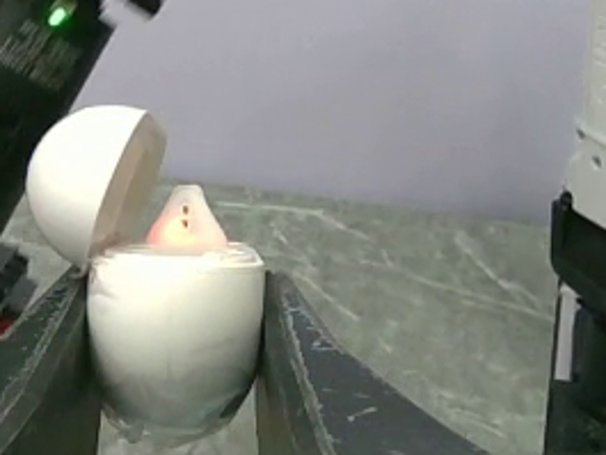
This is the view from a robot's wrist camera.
Looking at this photo, is the spot at (65, 19) or the spot at (444, 328) farther from where the picture was taken? -> The spot at (444, 328).
Give me the direct distance from the spot at (575, 442) to the spot at (600, 334). Give it in millimeters. A rough figure will do. -> About 67 mm.
please estimate depth for the spot at (575, 442)
Give it in millimeters. A rough figure will do. -> About 554 mm.
Is the spot at (586, 380) less than 1000 mm away from where the picture was taken? Yes or no? -> Yes.
